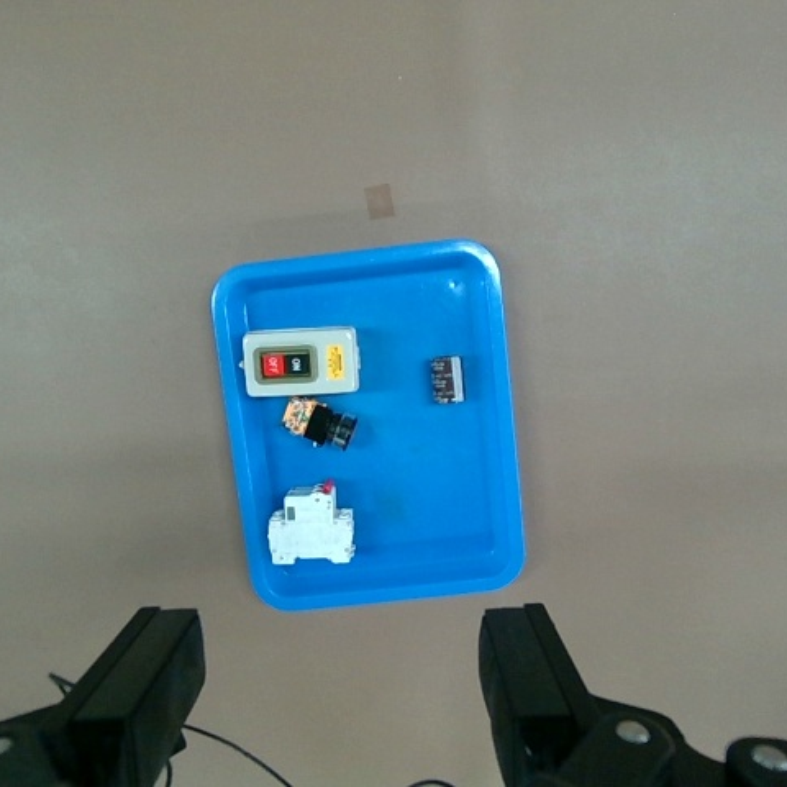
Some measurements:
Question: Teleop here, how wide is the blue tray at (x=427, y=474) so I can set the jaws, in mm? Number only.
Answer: 259

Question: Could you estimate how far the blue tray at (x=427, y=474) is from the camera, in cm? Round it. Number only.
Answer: 62

